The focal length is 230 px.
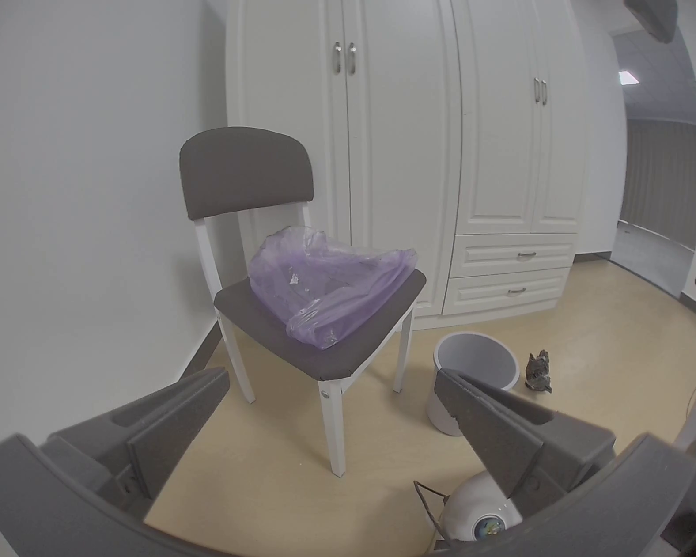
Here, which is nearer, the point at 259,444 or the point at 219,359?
the point at 259,444

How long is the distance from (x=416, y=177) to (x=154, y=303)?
3.054 feet

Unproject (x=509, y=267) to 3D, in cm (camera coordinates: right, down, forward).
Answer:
(72.4, -3.6, 91.0)

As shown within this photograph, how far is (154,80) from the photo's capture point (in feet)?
1.349

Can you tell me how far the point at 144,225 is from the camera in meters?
0.503

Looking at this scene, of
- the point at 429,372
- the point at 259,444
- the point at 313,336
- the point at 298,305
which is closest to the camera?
the point at 313,336

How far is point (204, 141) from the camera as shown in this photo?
0.382 meters

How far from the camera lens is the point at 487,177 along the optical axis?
734mm

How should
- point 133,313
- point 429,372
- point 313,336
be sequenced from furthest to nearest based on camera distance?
point 429,372 > point 133,313 > point 313,336

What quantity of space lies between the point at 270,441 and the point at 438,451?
0.467 meters

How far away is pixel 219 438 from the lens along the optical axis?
545 millimetres

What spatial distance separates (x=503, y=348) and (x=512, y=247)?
0.520m

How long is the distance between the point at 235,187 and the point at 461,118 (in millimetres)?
758

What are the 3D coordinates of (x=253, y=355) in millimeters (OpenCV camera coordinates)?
(-386, 324, 885)

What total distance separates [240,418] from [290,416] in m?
0.160

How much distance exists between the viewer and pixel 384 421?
2.079 feet

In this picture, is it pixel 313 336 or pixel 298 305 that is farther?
pixel 298 305

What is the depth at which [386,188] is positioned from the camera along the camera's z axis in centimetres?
73.2

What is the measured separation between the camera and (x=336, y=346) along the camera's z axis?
0.316 m

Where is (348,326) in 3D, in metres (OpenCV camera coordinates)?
(0.001, 0.069, 0.326)

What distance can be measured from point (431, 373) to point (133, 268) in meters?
1.013

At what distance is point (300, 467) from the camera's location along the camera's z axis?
0.503 metres

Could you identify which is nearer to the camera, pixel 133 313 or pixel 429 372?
pixel 133 313
